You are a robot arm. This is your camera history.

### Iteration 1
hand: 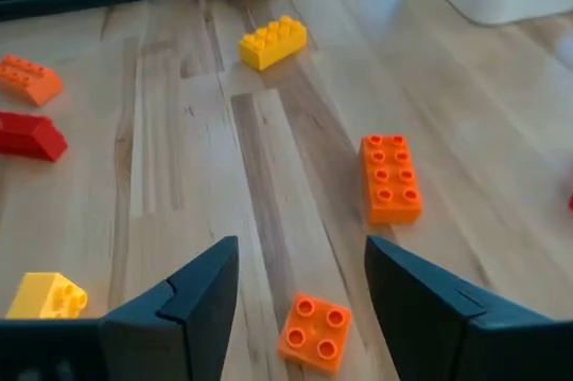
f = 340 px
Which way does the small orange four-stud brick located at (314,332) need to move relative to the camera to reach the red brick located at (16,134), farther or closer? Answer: farther
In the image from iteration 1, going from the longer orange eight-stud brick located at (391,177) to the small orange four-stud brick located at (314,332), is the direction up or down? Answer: down

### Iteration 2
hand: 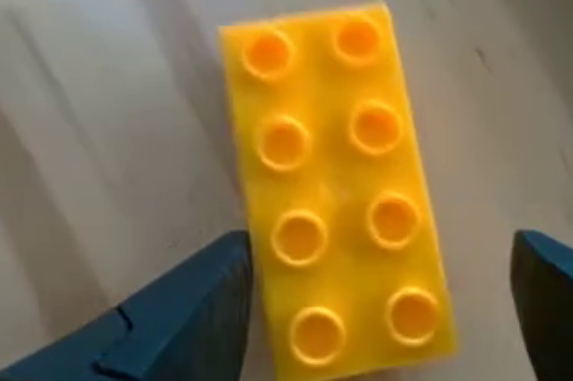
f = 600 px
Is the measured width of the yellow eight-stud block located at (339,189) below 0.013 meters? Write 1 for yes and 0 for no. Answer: 0
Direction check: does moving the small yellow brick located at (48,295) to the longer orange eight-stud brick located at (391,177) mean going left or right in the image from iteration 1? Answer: right
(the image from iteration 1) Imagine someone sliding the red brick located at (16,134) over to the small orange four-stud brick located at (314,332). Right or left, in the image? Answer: right
